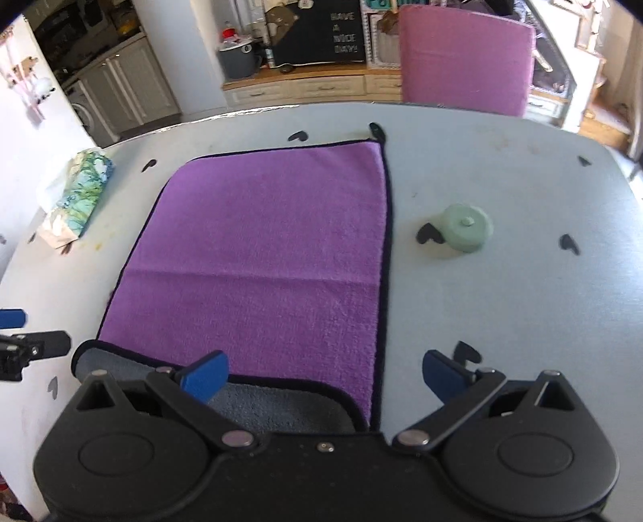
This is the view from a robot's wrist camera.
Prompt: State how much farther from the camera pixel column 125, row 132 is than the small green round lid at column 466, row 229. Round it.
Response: 180 centimetres.

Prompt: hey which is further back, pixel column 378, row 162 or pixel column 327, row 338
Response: Pixel column 378, row 162.

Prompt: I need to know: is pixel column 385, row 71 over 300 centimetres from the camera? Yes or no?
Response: No.

